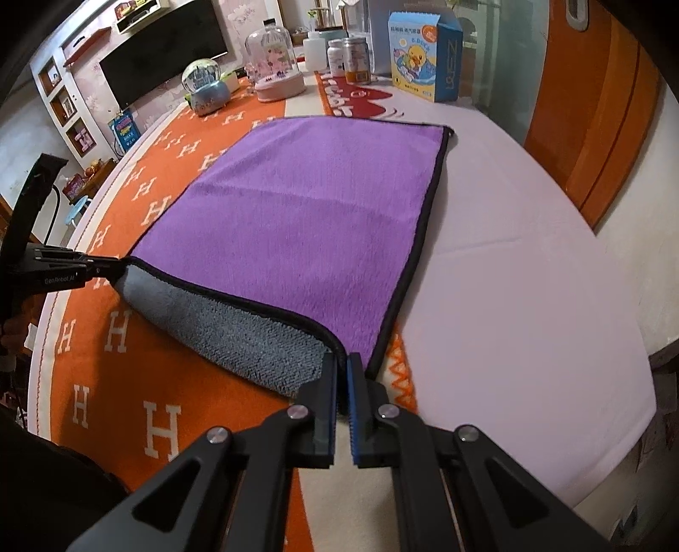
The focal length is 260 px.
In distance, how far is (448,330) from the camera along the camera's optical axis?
159 millimetres

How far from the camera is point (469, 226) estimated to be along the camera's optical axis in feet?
0.649

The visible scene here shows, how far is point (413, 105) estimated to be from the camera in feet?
1.103

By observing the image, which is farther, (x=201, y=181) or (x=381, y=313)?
(x=201, y=181)

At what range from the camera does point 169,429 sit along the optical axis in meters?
0.142

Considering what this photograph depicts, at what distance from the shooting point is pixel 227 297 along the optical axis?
0.159 metres

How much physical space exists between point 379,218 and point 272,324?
12.1 cm

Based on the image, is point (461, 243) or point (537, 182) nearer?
point (461, 243)

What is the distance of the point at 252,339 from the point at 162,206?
10.82 inches

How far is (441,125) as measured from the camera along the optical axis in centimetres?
27.1

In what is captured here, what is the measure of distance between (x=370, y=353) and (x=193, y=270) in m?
0.166

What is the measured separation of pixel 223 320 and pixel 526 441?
21.2cm

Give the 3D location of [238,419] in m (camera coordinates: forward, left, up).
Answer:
(0.145, 0.066, -0.083)

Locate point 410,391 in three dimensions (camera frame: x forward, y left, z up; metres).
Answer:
(0.141, -0.041, -0.059)

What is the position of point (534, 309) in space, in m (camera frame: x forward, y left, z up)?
(0.156, -0.146, -0.013)

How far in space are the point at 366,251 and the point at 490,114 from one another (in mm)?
637

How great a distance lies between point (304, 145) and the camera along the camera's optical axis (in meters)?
0.280

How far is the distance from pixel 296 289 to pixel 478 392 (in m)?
0.140

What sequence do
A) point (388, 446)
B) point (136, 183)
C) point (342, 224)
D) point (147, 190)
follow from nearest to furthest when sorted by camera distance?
1. point (388, 446)
2. point (342, 224)
3. point (147, 190)
4. point (136, 183)

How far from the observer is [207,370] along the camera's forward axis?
0.163 metres

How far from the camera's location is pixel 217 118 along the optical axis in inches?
16.78

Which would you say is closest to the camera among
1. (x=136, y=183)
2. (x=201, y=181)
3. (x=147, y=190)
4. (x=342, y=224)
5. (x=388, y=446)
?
(x=388, y=446)

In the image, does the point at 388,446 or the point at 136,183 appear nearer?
the point at 388,446
